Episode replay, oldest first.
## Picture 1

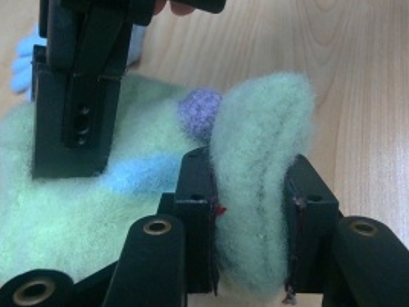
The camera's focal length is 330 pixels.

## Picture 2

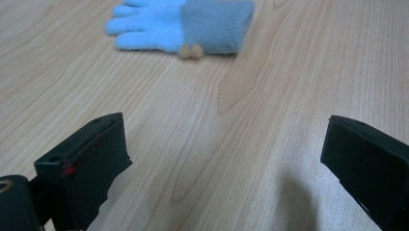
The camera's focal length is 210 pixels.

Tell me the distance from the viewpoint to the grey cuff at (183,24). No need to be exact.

17 cm

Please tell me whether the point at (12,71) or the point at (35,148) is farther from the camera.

The point at (12,71)

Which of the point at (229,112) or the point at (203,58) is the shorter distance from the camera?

The point at (229,112)

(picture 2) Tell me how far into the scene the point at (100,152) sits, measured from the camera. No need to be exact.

7 cm

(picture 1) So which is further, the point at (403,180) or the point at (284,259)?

The point at (403,180)

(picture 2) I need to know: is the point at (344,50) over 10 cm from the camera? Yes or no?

Yes

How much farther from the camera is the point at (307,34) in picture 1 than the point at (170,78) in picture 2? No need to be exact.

6 cm

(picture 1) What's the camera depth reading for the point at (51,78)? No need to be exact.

9 cm

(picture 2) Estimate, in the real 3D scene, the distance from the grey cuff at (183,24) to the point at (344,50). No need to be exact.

13 cm

